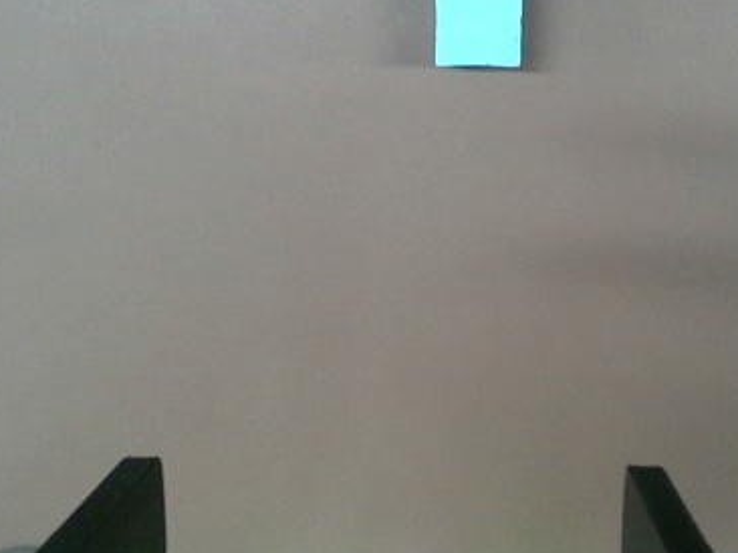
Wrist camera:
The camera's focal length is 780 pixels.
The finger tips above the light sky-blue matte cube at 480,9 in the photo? no
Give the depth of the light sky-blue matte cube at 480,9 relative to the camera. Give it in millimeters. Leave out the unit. 533
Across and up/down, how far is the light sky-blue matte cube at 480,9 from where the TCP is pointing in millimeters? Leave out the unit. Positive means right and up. [35, 169]
